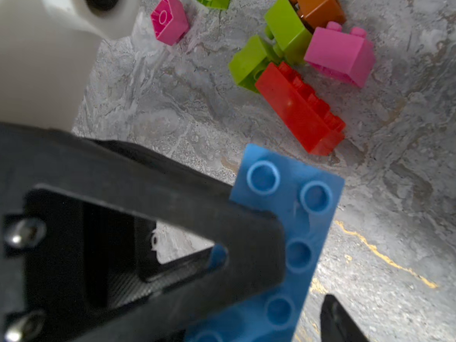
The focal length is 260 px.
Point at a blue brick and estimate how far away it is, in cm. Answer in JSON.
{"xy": [241, 340], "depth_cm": 7.5}
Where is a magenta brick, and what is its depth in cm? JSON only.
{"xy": [339, 53], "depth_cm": 14.9}
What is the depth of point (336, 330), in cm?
7.5
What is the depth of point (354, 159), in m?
0.17
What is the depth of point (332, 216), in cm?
7.2
